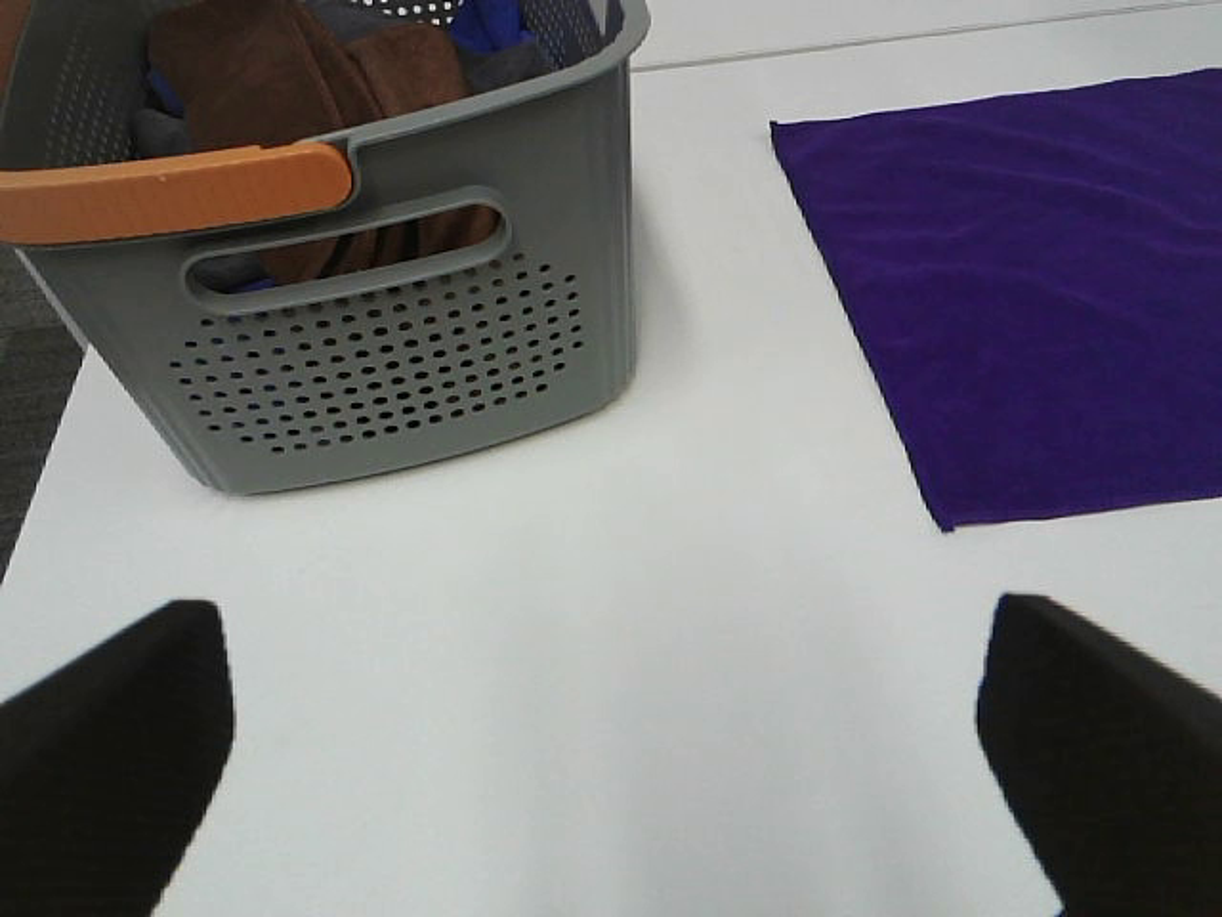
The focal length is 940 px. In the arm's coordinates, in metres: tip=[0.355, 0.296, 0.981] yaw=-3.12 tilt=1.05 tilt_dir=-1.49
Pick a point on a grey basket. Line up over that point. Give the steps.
Grey basket: pixel (400, 363)
Where the gripper would land: below the image
Gap right in the image ≈ -0.104 m
Gap up in the image ≈ 0.223 m
Image right, in the arm's axes = (cos(yaw), sin(yaw)) = (cos(-3.12), sin(-3.12)) = (-1.000, -0.022)
Image up, in the arm's axes = (-sin(yaw), cos(yaw)) = (0.022, -1.000)
Move = gap right × image right + gap up × image up = -0.104 × (-1.000, -0.022) + 0.223 × (0.022, -1.000) = (0.109, -0.221) m
New position = tip + move = (0.355, 0.296) + (0.109, -0.221) = (0.464, 0.075) m
Distance to move = √(0.109² + (-0.221)²) = 0.246 m
Lined up before moving (within 0.02 m)? 0.246 ≥ 0.02, so no
